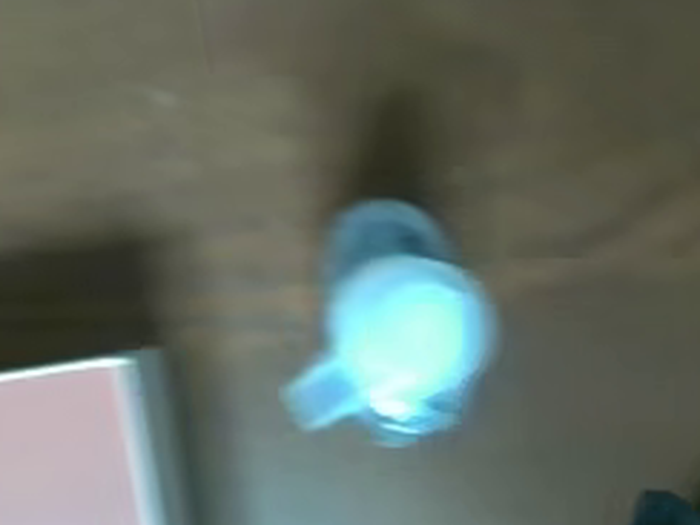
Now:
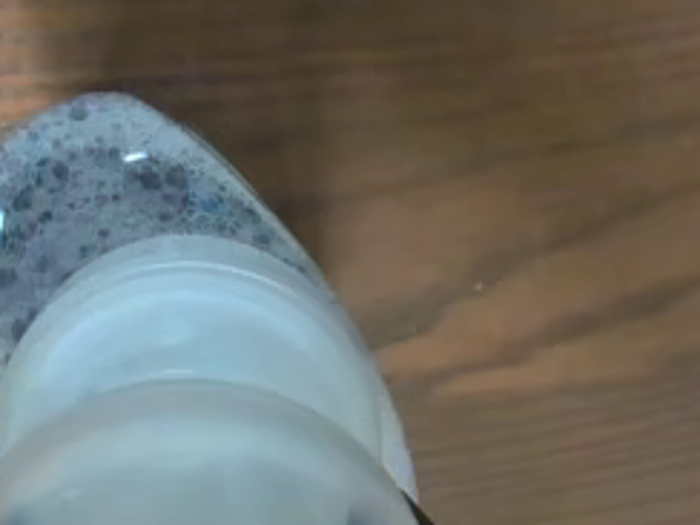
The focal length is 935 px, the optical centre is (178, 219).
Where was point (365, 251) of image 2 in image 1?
[577, 197]
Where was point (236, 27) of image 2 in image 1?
[479, 80]
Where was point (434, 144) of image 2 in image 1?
[612, 130]
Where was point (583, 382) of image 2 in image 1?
out of view
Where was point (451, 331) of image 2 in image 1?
[641, 240]
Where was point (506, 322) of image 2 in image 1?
[678, 231]
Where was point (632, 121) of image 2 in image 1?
out of view
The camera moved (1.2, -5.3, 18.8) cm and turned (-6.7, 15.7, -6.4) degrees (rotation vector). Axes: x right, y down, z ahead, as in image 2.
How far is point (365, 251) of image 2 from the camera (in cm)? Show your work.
In image 1: (577, 197)
Lens distortion: small
Without the rotation = (577, 197) rotated by (6.7, -15.7, 6.4) degrees = (307, 120)
Disparity in y = 120 - 251 = -131 px
Pixels from centre = 120 - 219 = -99 px
Depth = (focal length * move down - pixels from centre * move ahead) / disparity = (935 * (-5.3) - (-99) * 18.8) / (-131) = (-4955.5 - (-1861.2)) / (-131) = -3094.3 / (-131) = 23.6 cm
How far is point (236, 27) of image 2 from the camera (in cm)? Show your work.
In image 1: (479, 80)
Lens distortion: small
Without the rotation = (479, 80) rotated by (6.7, -15.7, 6.4) degrees = (236, -5)
Disparity in y = -5 - 27 = -32 px
Pixels from centre = -5 - 219 = -224 px
Depth = (focal length * move down - pixels from centre * move ahead) / disparity = (935 * (-5.3) - (-224) * 18.8) / (-32) = (-4955.5 - (-4211.2)) / (-32) = -744.3 / (-32) = 23.3 cm
